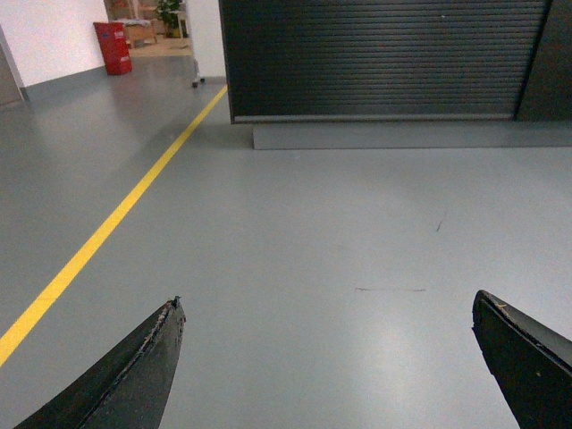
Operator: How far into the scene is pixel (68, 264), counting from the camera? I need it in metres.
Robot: Depth: 1.046 m.
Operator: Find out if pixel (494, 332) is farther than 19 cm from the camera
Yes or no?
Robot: No
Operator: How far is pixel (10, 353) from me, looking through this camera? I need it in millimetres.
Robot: 791 mm, roughly.
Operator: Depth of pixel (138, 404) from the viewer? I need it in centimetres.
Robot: That's 7.7 cm.
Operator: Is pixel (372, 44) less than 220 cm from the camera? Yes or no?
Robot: Yes
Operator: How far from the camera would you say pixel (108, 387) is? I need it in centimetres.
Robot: About 6.9 cm.
